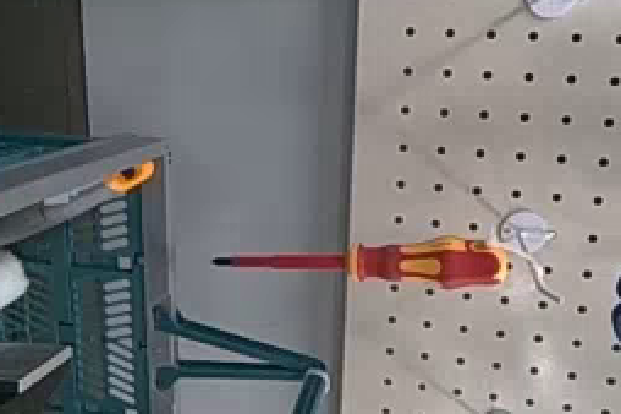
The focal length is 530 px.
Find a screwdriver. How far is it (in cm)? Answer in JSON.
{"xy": [451, 260], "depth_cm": 32.6}
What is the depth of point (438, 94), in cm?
39.4
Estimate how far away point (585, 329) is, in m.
0.408
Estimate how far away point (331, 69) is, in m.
0.440
